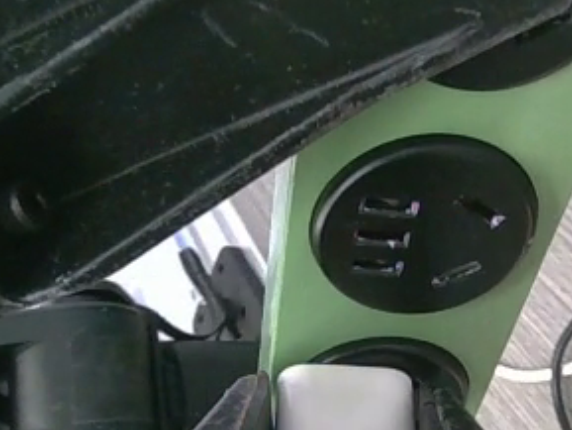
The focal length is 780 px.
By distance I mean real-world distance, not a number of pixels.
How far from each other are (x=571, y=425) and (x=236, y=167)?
20.4cm

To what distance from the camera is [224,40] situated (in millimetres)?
89

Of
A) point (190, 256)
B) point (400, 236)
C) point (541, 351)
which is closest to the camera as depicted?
point (400, 236)

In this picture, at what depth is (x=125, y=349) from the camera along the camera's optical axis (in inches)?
13.31

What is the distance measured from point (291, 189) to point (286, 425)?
0.04 m

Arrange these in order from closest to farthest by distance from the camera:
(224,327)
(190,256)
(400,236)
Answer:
(400,236), (224,327), (190,256)

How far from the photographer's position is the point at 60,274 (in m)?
0.10

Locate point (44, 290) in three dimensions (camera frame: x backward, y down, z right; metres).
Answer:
(-0.100, 0.010, -0.030)

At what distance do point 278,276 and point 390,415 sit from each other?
0.101ft

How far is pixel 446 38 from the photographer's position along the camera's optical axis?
90mm

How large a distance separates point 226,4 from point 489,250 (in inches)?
2.41

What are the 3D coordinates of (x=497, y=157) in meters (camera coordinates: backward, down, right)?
(-0.113, -0.008, 0.031)

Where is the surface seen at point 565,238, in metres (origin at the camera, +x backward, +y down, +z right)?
(-0.266, 0.008, 0.098)

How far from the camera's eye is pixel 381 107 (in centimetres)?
11.0

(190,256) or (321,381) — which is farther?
(190,256)

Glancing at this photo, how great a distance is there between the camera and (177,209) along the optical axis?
9.7cm

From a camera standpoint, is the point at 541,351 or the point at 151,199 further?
the point at 541,351

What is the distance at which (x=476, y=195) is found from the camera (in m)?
0.12

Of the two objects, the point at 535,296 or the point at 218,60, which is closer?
the point at 218,60

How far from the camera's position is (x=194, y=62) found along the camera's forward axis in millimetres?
91

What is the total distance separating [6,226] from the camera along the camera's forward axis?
9.8 cm

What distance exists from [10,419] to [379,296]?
0.25 m

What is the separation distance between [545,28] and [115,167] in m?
0.06
